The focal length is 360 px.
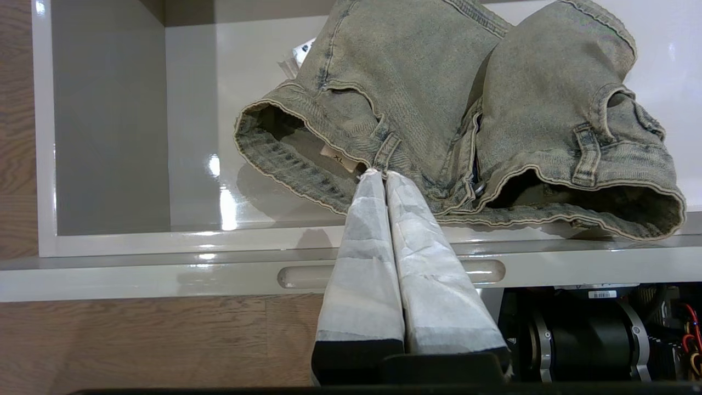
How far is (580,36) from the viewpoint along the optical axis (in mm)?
282

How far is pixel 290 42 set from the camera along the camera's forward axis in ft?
1.27

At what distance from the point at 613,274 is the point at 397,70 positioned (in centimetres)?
21.9

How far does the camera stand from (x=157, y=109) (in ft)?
1.21

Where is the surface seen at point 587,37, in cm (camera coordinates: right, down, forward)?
(18.4, -12.8, 28.0)

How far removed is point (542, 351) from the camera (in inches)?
20.79

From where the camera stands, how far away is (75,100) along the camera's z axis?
0.863 ft

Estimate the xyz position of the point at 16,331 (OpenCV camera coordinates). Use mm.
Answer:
(-734, 285, 752)

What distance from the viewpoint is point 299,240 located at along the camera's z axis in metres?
0.23

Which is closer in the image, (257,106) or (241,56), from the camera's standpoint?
(257,106)

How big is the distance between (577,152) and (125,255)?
305mm

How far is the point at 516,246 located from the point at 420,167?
98mm

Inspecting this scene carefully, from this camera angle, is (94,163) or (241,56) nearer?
(94,163)

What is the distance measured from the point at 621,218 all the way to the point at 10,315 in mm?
1085

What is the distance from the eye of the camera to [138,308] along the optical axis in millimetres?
749

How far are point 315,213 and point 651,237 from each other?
0.906 ft

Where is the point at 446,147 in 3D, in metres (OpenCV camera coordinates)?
(0.082, -0.047, 0.321)

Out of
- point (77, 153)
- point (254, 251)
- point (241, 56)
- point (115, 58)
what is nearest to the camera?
point (254, 251)

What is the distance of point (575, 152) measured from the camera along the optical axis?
0.23 m

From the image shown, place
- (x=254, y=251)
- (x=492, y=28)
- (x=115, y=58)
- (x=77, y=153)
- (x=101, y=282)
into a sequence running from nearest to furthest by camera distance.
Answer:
(x=101, y=282) < (x=254, y=251) < (x=77, y=153) < (x=115, y=58) < (x=492, y=28)

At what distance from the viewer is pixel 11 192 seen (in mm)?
768

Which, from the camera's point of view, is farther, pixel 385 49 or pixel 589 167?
pixel 385 49

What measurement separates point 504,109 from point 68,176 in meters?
0.34
